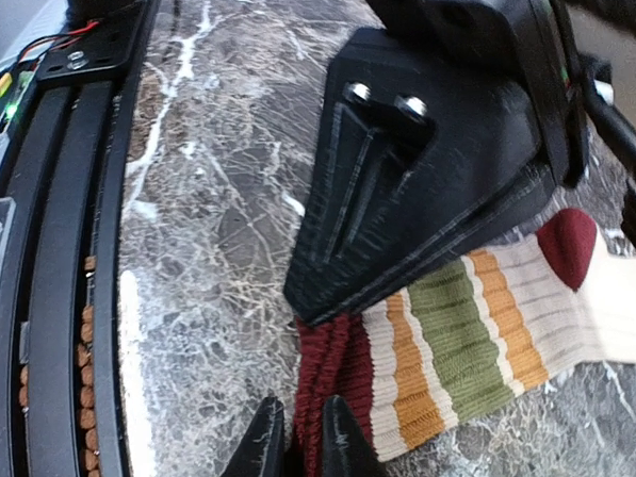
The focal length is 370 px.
**If a curtain were drawn across the photo starting from the left edge, would the black edge rail located at (55, 300) be hidden before the centre is?**
yes

**Suppose the lens faces north horizontally: is the bundled striped sock located at (506, 317) more to the west or east of the image centre?**
east

**With a barrier placed midway between the bundled striped sock located at (506, 317) and the black edge rail located at (55, 300), which side of it in the image, left or right, would the arm reach to grab the bundled striped sock located at (506, 317)?**
right

